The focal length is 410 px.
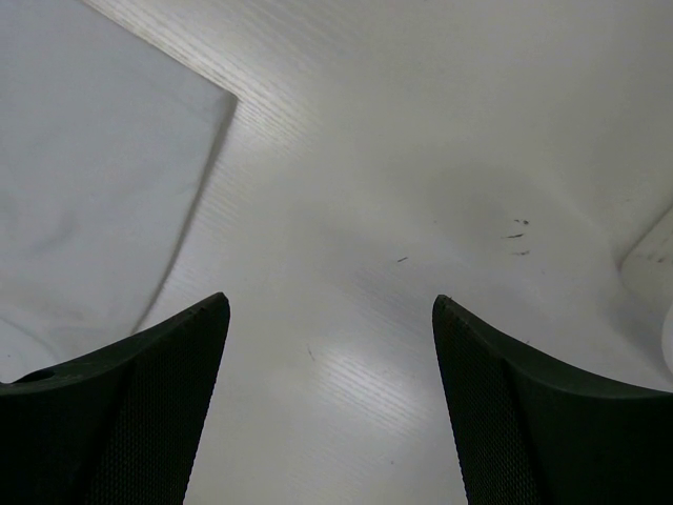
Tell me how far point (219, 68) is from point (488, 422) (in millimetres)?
254

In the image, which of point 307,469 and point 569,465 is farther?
point 307,469

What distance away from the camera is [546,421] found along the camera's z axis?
6.4 cm

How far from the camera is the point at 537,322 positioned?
0.993 ft

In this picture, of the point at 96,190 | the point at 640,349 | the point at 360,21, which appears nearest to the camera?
the point at 360,21

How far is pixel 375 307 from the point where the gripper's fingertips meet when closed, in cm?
15.4

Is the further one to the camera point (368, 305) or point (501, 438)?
point (368, 305)

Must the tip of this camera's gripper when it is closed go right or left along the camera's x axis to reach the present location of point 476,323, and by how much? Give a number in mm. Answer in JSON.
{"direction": "right", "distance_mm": 41}

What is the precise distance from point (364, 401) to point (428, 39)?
258 mm

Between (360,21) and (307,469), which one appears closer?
(360,21)

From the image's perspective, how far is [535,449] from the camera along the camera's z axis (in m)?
0.07

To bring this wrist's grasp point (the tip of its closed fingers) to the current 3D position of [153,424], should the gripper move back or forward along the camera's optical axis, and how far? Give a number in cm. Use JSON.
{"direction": "back", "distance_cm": 5.8}

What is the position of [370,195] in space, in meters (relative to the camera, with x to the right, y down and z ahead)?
(0.017, -0.037, 0.279)

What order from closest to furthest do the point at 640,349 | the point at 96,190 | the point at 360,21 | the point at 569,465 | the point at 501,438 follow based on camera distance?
the point at 569,465, the point at 501,438, the point at 360,21, the point at 96,190, the point at 640,349

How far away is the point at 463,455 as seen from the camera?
11.0cm

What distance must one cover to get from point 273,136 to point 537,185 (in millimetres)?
180

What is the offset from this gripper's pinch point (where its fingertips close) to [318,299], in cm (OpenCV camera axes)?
(-1.4, 1.7, 14.8)

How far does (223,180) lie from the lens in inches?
10.87

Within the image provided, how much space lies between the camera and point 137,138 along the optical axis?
26.8cm

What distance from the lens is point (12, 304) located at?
29.6 cm

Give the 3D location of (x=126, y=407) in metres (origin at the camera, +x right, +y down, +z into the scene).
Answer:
(-0.043, 0.031, 0.080)

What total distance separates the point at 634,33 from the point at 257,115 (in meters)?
0.24

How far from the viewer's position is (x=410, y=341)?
12.02 inches

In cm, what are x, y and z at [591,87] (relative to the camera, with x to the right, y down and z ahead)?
(15.9, -10.5, 26.5)

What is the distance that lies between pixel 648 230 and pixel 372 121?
207 mm

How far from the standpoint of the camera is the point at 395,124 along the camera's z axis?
269mm

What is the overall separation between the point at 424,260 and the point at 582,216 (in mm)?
113
